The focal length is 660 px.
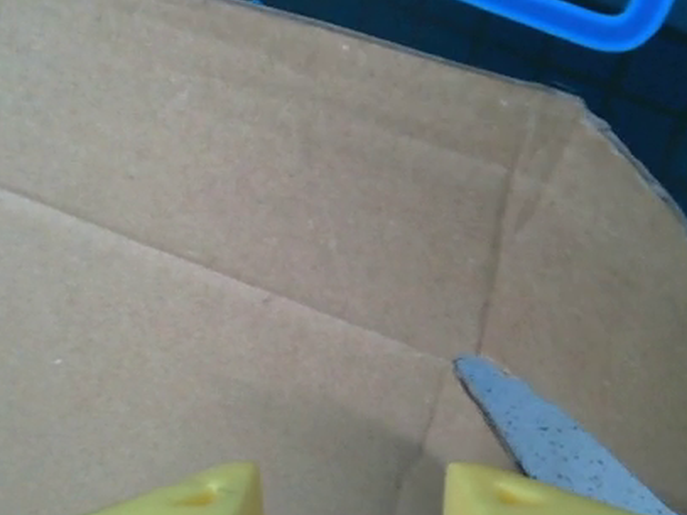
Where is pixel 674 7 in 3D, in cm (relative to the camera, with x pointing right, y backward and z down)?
(14.8, -29.2, -11.2)

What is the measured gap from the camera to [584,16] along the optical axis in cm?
31.7

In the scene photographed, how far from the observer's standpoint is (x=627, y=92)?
0.326 m

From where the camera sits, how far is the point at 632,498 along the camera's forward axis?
312 mm

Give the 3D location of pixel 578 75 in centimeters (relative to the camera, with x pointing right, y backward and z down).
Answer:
(12.0, -33.6, -9.3)

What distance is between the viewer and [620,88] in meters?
0.327

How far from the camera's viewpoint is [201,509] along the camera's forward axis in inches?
3.03

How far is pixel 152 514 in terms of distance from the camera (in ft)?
0.246

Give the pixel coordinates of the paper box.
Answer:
(140,211)

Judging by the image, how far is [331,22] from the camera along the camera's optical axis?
41.0cm

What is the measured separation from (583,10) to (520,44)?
0.122ft

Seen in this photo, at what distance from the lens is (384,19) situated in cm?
38.6
